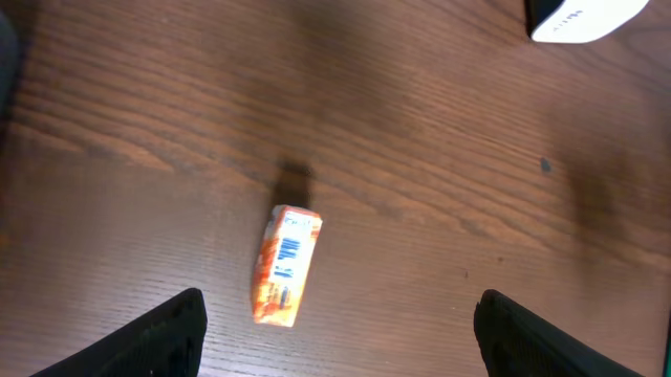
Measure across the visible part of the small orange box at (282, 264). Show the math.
Real size ≈ 7.5 cm
Edge pixels: (267, 322), (299, 207)
Size in the image = √((299 - 267)² + (322 - 207)²) = 119 px
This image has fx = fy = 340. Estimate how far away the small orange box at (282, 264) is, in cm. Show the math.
Depth = focal length × real size / size in the image = 340 × 7.5 / 119 = 21.4 cm
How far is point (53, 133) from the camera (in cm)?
23.2
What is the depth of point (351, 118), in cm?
28.6
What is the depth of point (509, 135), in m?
0.325
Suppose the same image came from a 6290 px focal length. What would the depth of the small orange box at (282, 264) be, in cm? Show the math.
Depth = focal length × real size / size in the image = 6290 × 7.5 / 119 = 396.4 cm
